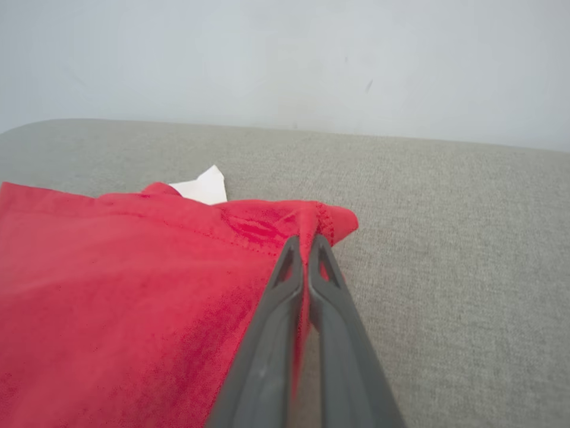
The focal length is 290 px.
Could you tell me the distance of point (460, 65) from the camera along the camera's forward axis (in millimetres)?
350

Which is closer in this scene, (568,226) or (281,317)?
(281,317)

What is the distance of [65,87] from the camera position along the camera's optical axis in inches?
24.79

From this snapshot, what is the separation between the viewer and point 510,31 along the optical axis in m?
0.31

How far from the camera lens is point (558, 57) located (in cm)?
30.4

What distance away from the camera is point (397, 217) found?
7.44 inches

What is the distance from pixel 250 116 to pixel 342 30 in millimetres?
199

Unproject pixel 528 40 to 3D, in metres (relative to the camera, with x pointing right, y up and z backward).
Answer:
(0.279, 0.202, -0.307)

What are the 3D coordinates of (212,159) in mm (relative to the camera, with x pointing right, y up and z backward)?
(-68, 52, -291)

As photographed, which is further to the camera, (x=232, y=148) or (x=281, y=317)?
(x=232, y=148)

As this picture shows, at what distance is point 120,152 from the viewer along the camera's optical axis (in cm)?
33.5

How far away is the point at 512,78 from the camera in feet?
1.10

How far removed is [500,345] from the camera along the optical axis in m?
0.12

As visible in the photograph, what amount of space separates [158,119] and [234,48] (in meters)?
0.23

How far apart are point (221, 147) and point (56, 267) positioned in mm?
183

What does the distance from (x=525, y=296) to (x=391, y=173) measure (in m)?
0.13

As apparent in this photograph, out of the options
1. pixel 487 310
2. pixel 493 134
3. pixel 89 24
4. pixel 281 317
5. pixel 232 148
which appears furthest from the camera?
pixel 89 24
